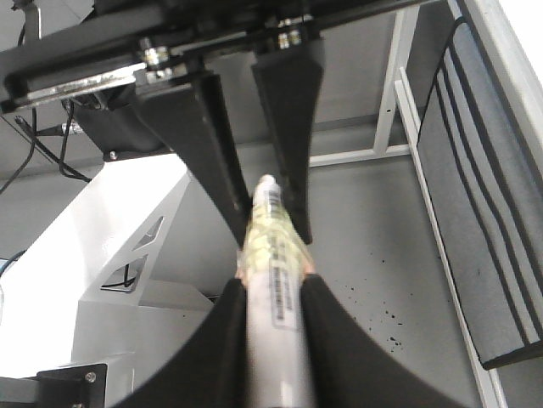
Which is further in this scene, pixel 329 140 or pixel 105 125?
pixel 329 140

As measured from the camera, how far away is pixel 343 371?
0.233ft

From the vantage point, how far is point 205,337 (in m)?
0.083

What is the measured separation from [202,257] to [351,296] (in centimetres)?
44.4

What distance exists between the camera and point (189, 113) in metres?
0.125

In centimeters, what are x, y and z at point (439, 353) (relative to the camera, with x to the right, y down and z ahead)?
(39.1, 37.5, 99.6)

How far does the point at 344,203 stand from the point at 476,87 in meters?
0.733

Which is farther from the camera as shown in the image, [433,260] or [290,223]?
[433,260]

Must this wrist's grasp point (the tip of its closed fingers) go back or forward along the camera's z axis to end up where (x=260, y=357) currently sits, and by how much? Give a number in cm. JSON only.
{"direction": "back", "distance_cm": 3.4}

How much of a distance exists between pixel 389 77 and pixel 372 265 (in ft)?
1.618

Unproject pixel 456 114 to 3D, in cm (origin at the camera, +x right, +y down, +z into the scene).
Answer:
(24.2, -10.8, 55.9)

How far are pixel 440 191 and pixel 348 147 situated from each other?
2.063ft

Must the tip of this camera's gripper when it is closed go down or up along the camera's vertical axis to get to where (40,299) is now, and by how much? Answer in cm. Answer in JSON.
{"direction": "down", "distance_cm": 9.3}

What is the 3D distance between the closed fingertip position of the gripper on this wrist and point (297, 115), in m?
0.058

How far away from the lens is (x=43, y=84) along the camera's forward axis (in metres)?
0.136

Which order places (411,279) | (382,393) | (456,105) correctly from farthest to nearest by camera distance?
(411,279)
(456,105)
(382,393)

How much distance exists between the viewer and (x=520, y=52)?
0.365 meters

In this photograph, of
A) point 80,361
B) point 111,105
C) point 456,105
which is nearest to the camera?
point 111,105

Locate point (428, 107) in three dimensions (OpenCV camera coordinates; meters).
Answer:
(0.246, -0.140, 0.672)

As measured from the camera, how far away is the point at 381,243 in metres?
1.143

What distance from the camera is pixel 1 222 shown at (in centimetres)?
143.2

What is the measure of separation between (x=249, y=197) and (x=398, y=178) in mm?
1133

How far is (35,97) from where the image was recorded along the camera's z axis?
0.138m

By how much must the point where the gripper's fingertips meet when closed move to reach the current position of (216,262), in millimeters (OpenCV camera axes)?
(-171, 164, 1094)

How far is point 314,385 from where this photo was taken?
0.082 m

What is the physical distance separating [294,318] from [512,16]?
1.308 feet

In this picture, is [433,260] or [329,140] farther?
[329,140]
